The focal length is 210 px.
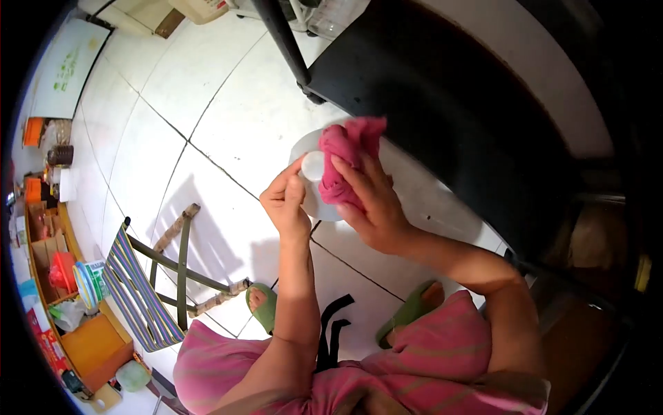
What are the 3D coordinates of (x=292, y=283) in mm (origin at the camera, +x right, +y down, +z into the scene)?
(-61, 119, 306)

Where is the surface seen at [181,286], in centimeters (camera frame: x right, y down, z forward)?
(-36.1, 19.3, 38.7)

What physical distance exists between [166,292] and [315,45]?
1059mm

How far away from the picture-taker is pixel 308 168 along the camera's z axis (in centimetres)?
25.3

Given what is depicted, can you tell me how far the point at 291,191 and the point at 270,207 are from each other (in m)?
0.049

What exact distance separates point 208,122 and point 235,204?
0.277m

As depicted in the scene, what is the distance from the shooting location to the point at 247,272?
0.582 m

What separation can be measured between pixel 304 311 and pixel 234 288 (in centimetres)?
36.8

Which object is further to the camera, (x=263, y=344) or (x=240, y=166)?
(x=240, y=166)

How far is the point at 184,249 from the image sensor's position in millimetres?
469

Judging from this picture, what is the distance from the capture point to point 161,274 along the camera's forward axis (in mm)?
614

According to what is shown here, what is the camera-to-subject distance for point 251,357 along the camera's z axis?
0.265m

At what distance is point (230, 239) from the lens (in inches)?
22.61

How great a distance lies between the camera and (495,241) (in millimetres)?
502

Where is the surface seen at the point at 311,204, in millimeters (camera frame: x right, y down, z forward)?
(-34, -2, 345)

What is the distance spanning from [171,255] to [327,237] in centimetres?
58.9

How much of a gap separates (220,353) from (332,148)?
14.11 inches

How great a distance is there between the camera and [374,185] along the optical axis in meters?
0.256

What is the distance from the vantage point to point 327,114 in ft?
1.717
